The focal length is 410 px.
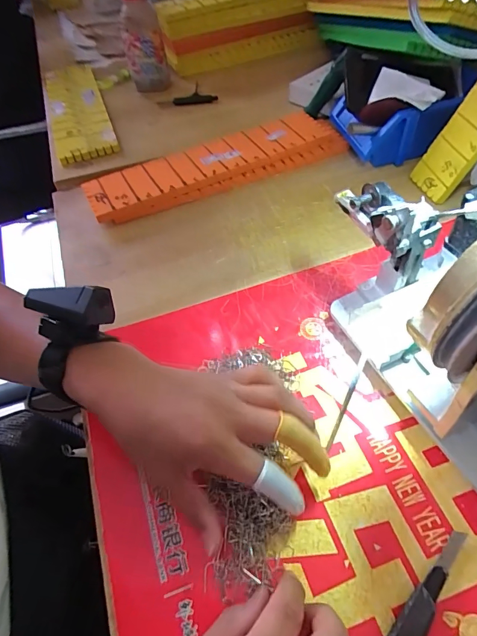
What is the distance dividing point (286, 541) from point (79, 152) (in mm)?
606

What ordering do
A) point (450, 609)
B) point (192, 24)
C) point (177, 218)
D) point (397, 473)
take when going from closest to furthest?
point (450, 609), point (397, 473), point (177, 218), point (192, 24)

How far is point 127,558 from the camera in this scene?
35.3 cm

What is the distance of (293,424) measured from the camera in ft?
0.957

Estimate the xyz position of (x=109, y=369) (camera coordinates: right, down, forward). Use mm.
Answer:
(-99, 39, 315)

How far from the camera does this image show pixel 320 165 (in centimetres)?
60.2

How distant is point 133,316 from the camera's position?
0.452 metres

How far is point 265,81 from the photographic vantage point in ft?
2.757

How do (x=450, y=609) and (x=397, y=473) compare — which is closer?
(x=450, y=609)

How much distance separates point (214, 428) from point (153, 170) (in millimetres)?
423

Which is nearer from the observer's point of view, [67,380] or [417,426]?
[67,380]

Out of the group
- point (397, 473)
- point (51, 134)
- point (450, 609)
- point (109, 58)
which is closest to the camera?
point (450, 609)

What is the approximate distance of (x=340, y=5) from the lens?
71.6 centimetres

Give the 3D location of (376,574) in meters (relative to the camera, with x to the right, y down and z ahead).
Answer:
(0.098, 0.182, 0.293)

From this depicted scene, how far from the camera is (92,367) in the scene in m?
0.315

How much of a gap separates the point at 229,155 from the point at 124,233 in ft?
0.617

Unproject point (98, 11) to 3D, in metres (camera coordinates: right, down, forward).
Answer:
(-0.401, -0.876, 1.180)

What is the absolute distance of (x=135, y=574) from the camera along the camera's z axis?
1.140 ft

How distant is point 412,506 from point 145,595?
22.8 centimetres

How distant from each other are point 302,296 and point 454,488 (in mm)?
226

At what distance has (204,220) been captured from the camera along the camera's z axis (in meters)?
0.547

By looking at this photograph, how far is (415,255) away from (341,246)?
0.153m

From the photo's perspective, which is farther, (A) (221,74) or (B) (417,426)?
(A) (221,74)
